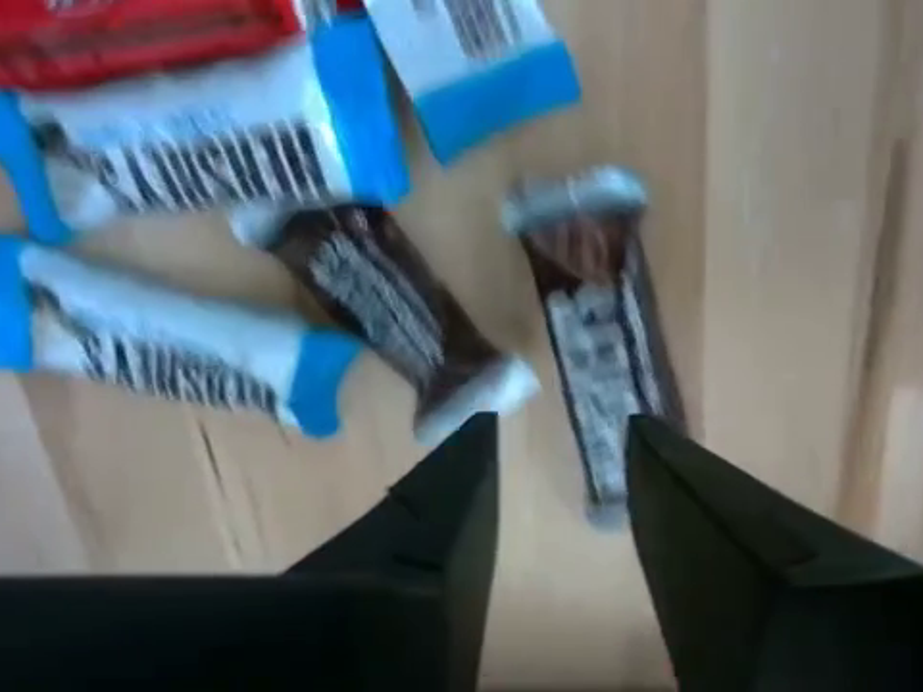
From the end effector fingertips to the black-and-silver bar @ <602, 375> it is 1.4 in.
